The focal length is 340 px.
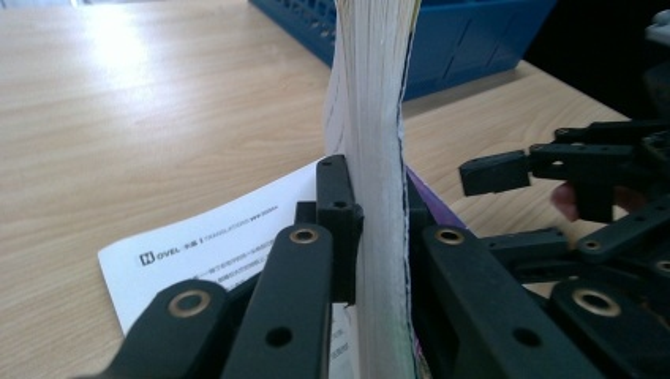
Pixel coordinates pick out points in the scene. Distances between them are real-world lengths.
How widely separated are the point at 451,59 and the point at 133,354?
34.9 centimetres

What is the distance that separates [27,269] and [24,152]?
89 mm

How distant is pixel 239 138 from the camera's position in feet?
0.83

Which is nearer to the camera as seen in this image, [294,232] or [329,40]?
[294,232]

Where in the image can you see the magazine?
(372, 135)

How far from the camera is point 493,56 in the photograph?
374 mm

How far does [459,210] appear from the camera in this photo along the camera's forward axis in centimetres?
24.5

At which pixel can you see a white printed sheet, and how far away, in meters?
[214, 240], 0.192 meters

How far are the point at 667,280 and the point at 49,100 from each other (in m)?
0.36

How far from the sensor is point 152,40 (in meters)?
0.33

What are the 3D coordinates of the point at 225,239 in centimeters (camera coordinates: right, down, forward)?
(-6.1, 2.9, 19.4)

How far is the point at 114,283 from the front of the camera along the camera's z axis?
6.55 inches

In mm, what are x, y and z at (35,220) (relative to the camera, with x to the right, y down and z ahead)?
(-160, 17, 183)

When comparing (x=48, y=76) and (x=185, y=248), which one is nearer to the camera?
(x=185, y=248)

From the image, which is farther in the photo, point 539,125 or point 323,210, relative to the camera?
point 539,125

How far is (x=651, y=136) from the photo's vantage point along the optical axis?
0.538 feet

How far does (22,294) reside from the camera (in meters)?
0.16

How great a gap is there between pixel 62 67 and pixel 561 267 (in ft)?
1.20

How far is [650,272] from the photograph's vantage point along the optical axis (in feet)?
0.41
